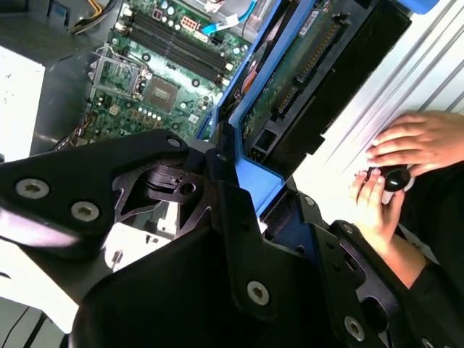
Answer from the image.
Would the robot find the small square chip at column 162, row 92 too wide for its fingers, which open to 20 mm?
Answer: yes
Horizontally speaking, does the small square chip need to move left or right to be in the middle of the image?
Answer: right
